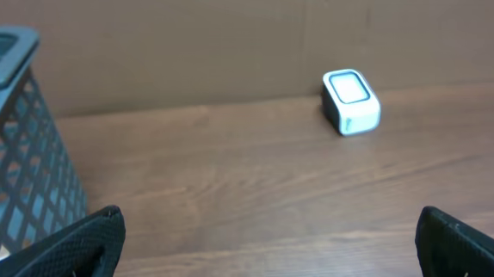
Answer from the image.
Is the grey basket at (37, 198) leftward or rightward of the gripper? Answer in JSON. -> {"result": "left"}
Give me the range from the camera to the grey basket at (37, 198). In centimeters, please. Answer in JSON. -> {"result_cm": 26.9}
